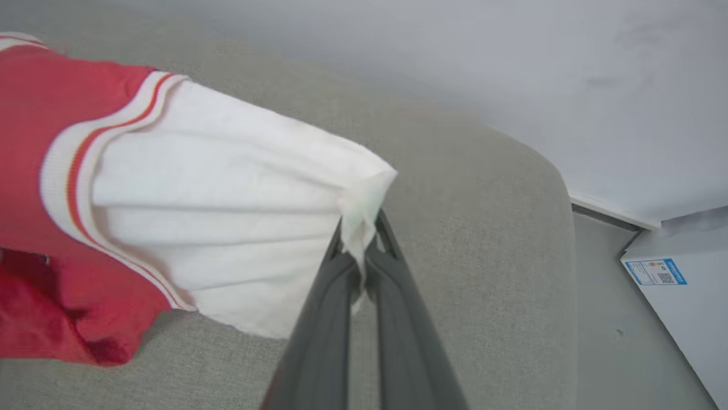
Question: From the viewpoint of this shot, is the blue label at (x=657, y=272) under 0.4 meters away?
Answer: nope

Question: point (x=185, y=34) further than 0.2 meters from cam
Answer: yep

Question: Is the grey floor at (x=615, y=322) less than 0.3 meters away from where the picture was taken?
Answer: nope

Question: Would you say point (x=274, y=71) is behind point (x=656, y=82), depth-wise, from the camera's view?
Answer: nope

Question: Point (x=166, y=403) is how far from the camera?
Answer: approx. 0.210 meters

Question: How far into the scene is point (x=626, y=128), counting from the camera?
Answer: approx. 0.509 meters

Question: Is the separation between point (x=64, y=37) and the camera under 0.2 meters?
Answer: nope

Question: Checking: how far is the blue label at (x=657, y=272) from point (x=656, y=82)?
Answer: approx. 0.597 meters

